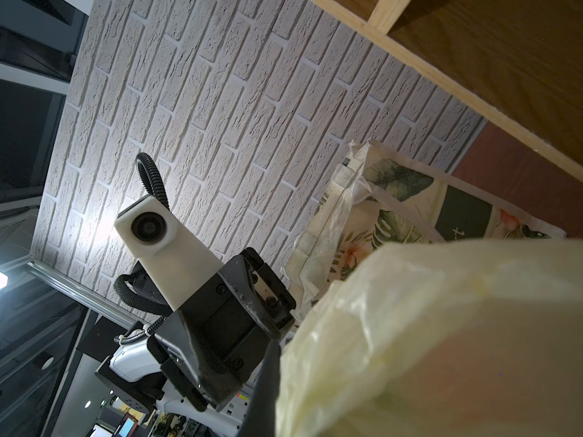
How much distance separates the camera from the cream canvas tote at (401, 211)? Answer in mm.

277 millimeters.

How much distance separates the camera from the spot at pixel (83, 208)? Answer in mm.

703 millimeters.

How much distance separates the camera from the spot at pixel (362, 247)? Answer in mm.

294 millimeters.

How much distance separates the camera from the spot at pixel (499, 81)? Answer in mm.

128 millimeters.

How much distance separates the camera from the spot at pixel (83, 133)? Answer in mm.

651 millimeters.

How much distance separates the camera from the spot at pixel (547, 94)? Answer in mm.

130 millimeters.

